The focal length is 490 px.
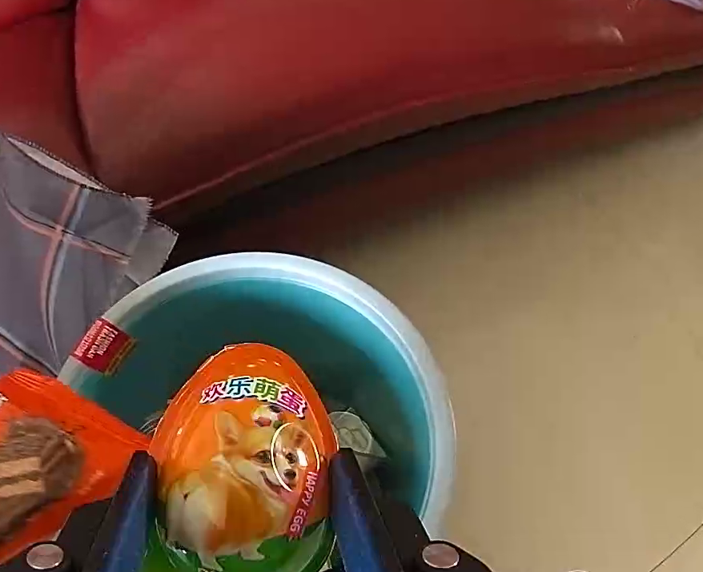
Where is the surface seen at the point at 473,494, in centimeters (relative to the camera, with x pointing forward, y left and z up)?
(60.9, -17.5, -27.1)

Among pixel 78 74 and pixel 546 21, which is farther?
pixel 546 21

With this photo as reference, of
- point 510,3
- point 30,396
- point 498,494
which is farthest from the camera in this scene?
point 498,494

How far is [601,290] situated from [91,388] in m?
0.784

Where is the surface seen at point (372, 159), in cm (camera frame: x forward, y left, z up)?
(55.8, -2.8, 14.5)

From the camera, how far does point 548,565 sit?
552mm

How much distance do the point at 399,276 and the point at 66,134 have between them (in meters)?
0.533

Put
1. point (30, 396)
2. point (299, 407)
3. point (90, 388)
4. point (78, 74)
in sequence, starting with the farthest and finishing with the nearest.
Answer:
point (78, 74) → point (90, 388) → point (30, 396) → point (299, 407)

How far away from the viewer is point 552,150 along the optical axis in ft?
2.341

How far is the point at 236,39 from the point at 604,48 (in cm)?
48.7

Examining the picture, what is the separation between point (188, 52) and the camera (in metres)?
0.474

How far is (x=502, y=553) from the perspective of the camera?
1.856ft

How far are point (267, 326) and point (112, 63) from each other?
390mm

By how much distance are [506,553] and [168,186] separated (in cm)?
60.1

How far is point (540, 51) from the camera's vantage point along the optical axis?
53.2cm

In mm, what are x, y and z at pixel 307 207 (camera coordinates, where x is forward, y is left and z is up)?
(570, 50, 92)

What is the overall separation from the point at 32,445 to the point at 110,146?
367 mm

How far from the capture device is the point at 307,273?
0.283 m

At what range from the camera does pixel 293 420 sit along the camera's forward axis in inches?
4.43

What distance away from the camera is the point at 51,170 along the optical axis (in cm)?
38.6

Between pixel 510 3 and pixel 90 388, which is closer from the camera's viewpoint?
pixel 90 388

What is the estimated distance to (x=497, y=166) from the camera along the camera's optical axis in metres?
0.681
